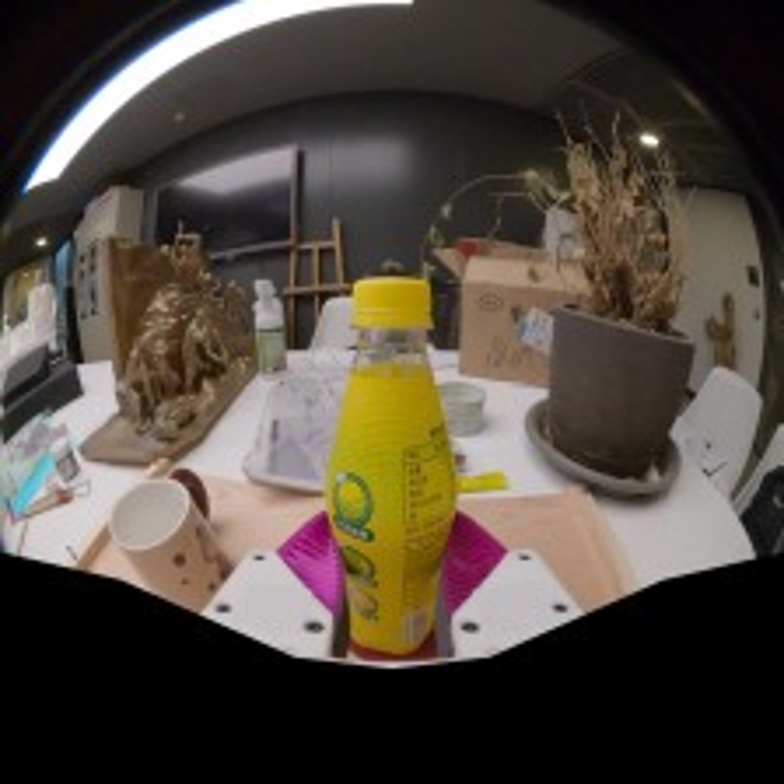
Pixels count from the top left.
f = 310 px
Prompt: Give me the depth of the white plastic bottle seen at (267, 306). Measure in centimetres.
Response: 62.8 centimetres

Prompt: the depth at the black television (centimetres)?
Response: 188.4 centimetres

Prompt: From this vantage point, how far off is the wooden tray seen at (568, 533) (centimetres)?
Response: 25.4 centimetres

